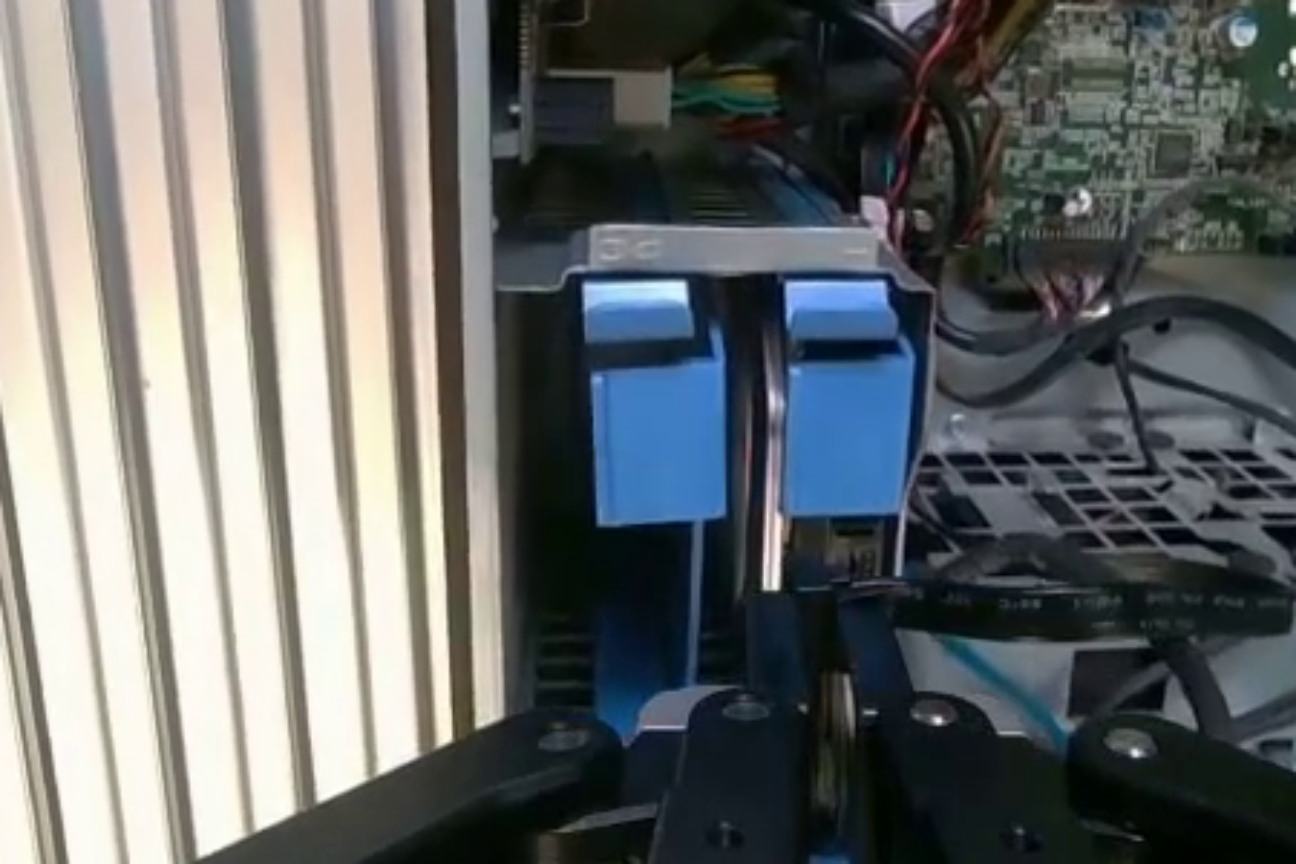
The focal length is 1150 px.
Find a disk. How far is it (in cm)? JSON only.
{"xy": [848, 396], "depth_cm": 17.9}
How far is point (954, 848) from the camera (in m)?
0.084
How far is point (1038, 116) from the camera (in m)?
0.315
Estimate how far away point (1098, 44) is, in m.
0.312
